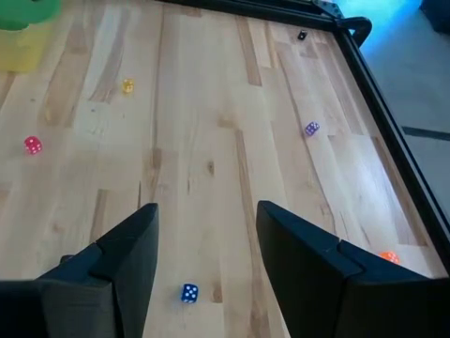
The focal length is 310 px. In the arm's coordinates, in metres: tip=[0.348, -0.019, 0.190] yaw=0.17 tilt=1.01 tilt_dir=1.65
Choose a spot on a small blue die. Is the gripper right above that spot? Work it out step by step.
Small blue die: at (189, 296)
Where the gripper would land: (165, 322)
Gap right in the image ≈ 0.021 m
Gap up in the image ≈ 0.020 m
Image right, in the arm's axes = (cos(yaw), sin(yaw)) = (cos(0.17), sin(0.17)) = (0.986, 0.169)
Image up, in the arm's axes = (-sin(yaw), cos(yaw)) = (-0.169, 0.986)
Move = gap right · image right + gap up · image up = 0.021 · (0.986, 0.169) + 0.020 · (-0.169, 0.986) = (0.017, 0.023) m
Goal = tip + move = (0.348, -0.019) + (0.017, 0.023) = (0.365, 0.004) m
Distance to move = √(0.017² + 0.023²) = 0.029 m
Lined up (within 0.02 m)? 0.029 ≥ 0.02, so no
